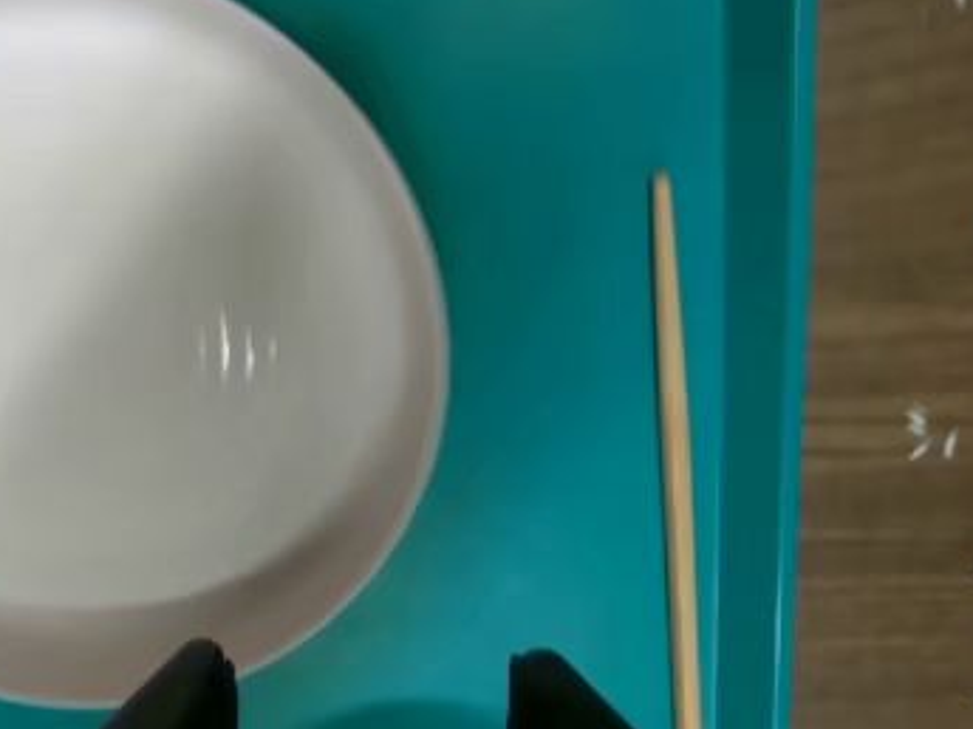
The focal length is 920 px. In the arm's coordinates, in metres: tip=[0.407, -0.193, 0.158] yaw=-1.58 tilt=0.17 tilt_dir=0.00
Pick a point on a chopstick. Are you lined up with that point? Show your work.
Chopstick: pixel (677, 473)
Where the gripper would land: (372, 331)
Gap right in the picture ≈ 0.084 m
Gap up in the picture ≈ -0.040 m
Picture right, in the arm's axes = (cos(yaw), sin(yaw)) = (cos(-1.58), sin(-1.58)) = (-0.009, -1.000)
Picture up, in the arm's axes = (-sin(yaw), cos(yaw)) = (1.000, -0.009)
Move = gap right * picture right + gap up * picture up = 0.084 * (-0.009, -1.000) + (-0.040) * (1.000, -0.009) = (-0.041, -0.084) m
Goal = tip + move = (0.407, -0.193) + (-0.041, -0.084) = (0.366, -0.277) m
Distance to move = sqrt((-0.041)^2 + (-0.084)^2) = 0.093 m
Lined up (within 0.02 m)? 0.093 >= 0.02, so no
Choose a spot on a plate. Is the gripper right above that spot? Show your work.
Plate: pixel (57, 315)
Where the gripper would land: (372, 331)
Gap right in the picture ≈ -0.082 m
Gap up in the picture ≈ 0.002 m
Picture right, in the arm's axes = (cos(yaw), sin(yaw)) = (cos(-1.58), sin(-1.58)) = (-0.009, -1.000)
Picture up, in the arm's axes = (-sin(yaw), cos(yaw)) = (1.000, -0.009)
Move = gap right * picture right + gap up * picture up = -0.082 * (-0.009, -1.000) + 0.002 * (1.000, -0.009) = (0.003, 0.082) m
Goal = tip + move = (0.407, -0.193) + (0.003, 0.082) = (0.410, -0.111) m
Distance to move = sqrt(0.003^2 + 0.082^2) = 0.082 m
Lined up (within 0.02 m)? 0.082 >= 0.02, so no
